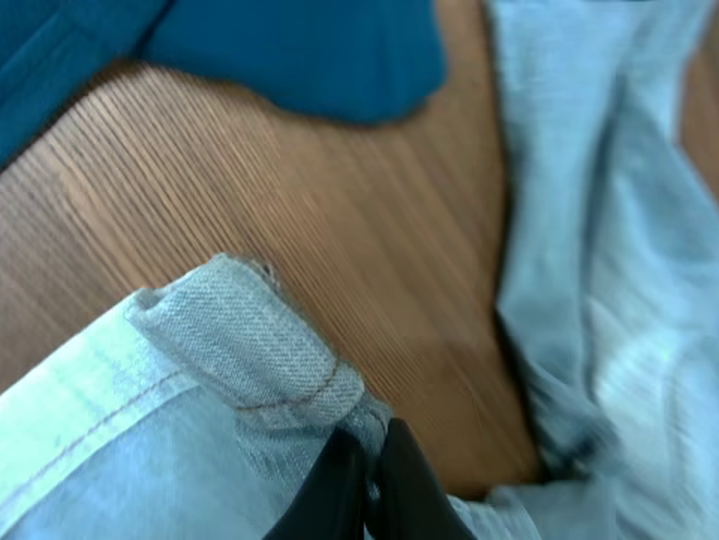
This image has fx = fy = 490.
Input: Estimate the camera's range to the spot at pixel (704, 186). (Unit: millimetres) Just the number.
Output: 340
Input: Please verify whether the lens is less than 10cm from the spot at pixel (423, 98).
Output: no
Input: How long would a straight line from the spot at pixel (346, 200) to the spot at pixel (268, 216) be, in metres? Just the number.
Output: 0.037
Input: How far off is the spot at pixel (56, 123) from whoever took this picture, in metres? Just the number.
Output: 0.176
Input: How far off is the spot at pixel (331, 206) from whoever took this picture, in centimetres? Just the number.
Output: 22.3
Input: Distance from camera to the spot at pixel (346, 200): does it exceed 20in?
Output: no
